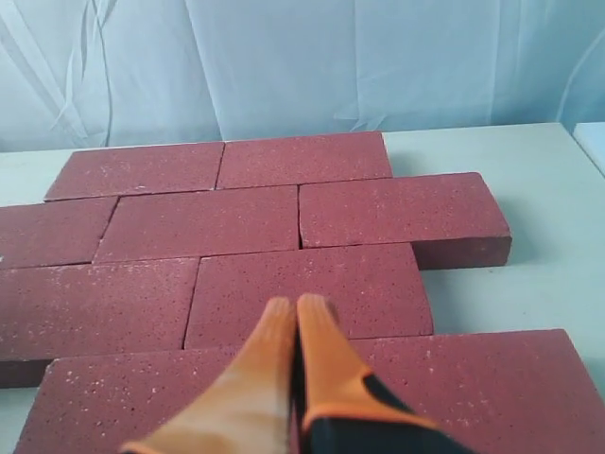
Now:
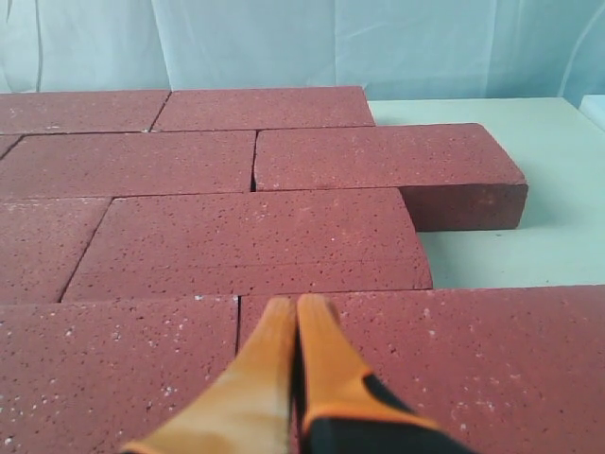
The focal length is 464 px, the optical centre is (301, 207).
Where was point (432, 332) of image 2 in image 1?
[431, 369]
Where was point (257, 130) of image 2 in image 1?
[298, 185]
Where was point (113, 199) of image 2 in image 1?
[201, 258]
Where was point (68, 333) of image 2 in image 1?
[194, 372]
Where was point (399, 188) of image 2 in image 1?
[411, 243]
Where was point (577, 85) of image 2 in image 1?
[574, 109]
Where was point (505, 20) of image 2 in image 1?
[507, 58]
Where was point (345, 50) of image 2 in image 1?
[366, 89]
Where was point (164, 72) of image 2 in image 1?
[212, 114]
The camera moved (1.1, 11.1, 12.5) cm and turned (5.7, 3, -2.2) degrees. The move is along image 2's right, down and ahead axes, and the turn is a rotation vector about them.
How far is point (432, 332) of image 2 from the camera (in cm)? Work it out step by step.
Same point in image 1: (431, 369)
Lens distortion: small
With the camera's turn undone = (431, 369) rotated by (-5.7, -3, 2.2) degrees = (403, 425)
Shift in y = 425 - 332 = 93 px
Pixels from centre = 425 - 207 = 218 px
Depth = (focal length · move down - pixels from centre · move ahead) / shift = (464 · 11.1 - 218 · 12.5) / 93 = (5150.4 - 2725) / 93 = 2425.4 / 93 = 26.1 cm
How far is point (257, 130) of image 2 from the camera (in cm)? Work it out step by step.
Same point in image 1: (298, 185)
Lens distortion: small
With the camera's turn undone = (298, 185) rotated by (-5.7, -3, 2.2) degrees = (274, 231)
Shift in y = 231 - 130 = 101 px
Pixels from centre = 231 - 207 = 24 px
Depth = (focal length · move down - pixels from centre · move ahead) / shift = (464 · 11.1 - 24 · 12.5) / 101 = (5150.4 - 300) / 101 = 4850.4 / 101 = 48.0 cm
